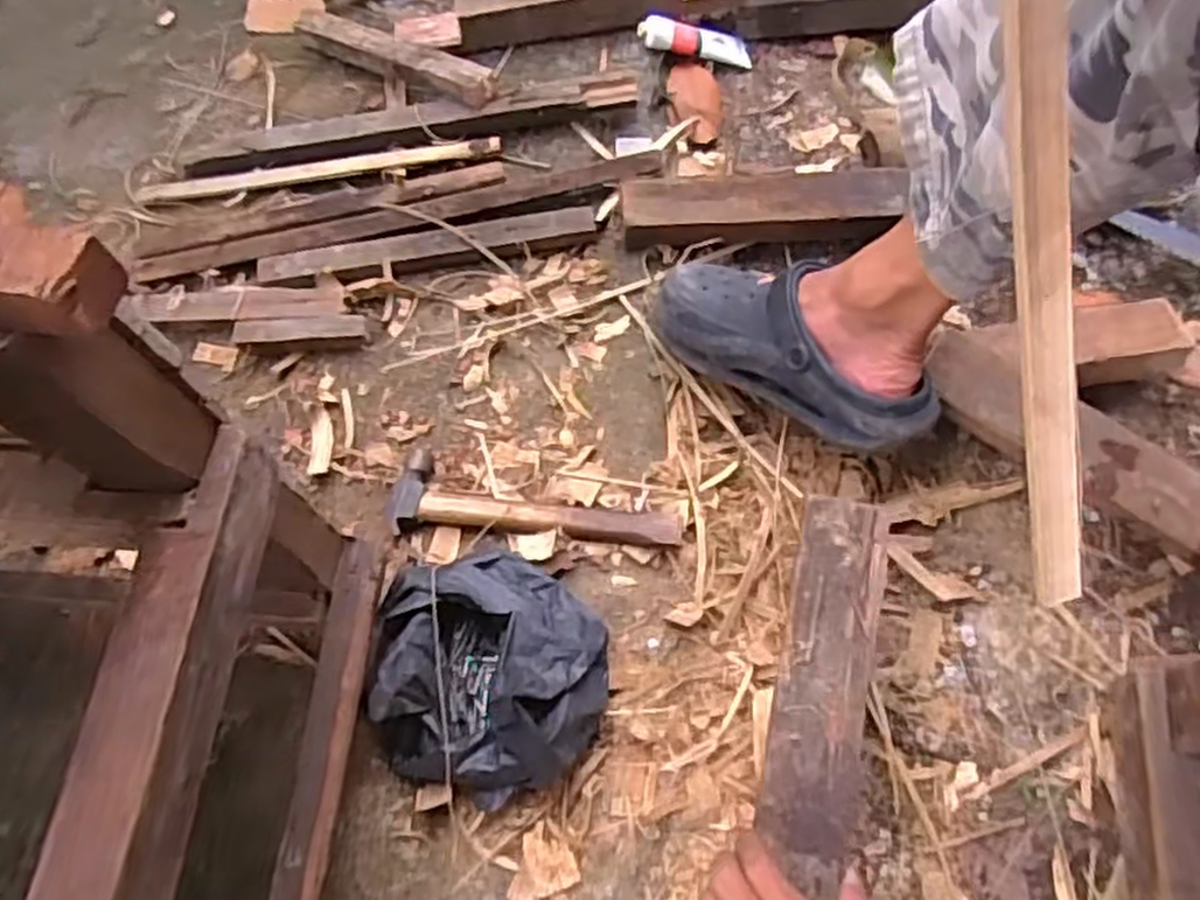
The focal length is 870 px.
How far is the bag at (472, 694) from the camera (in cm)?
65.6
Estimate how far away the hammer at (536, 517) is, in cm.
73.7
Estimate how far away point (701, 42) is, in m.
1.000
